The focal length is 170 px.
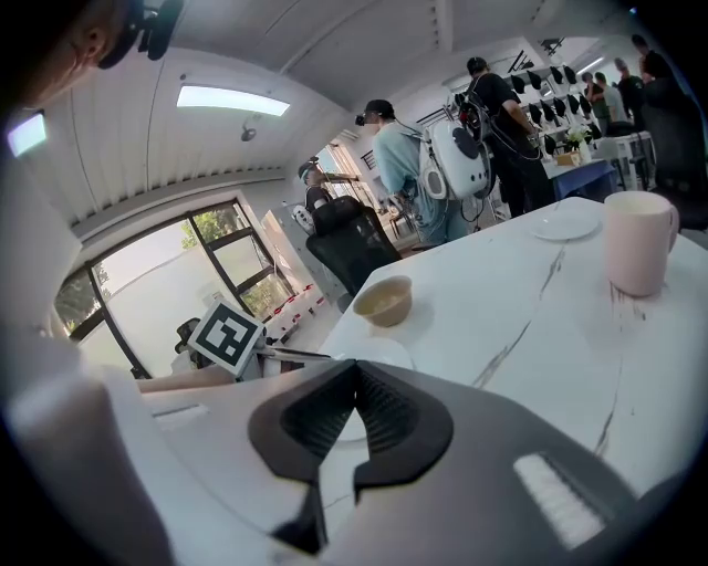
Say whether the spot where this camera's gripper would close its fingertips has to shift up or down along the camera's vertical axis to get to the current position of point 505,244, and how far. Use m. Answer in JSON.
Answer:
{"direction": "up", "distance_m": 0.124}

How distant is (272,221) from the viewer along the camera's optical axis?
8.045 feet

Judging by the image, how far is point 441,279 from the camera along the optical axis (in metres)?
0.321

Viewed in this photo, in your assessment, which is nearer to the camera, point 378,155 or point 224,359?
point 224,359

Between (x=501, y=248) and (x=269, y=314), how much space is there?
3060 millimetres

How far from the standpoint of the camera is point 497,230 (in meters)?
0.356

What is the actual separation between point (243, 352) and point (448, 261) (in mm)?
421

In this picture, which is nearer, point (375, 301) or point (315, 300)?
point (375, 301)

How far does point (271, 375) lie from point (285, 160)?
4.058m

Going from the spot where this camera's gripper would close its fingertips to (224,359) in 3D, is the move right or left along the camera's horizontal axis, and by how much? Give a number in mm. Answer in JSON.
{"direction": "left", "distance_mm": 132}

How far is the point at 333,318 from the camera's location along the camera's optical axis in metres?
2.333

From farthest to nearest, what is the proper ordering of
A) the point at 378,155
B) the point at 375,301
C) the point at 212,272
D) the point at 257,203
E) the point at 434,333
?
the point at 257,203
the point at 212,272
the point at 378,155
the point at 375,301
the point at 434,333

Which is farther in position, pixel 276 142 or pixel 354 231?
pixel 276 142

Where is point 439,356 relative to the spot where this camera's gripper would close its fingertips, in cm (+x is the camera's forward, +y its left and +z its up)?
(7.1, -10.5, -4.1)

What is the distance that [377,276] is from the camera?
533mm

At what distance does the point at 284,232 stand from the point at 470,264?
268.3cm

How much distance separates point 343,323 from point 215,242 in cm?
296.4

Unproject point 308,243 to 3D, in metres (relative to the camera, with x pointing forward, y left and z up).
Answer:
(1.002, 0.310, 0.215)

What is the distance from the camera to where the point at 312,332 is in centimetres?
224.9

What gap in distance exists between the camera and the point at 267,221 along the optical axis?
8.193ft

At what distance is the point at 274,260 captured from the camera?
9.608ft

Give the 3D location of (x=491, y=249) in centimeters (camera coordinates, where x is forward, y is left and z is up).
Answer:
(30.2, -29.0, 6.3)

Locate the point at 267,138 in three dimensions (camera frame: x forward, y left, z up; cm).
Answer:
(201.3, 145.7, 224.4)

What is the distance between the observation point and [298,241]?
8.728 feet

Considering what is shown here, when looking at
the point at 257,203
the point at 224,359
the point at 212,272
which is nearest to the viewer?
the point at 224,359

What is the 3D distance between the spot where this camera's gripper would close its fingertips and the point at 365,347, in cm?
17.3

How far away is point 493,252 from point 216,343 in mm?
473
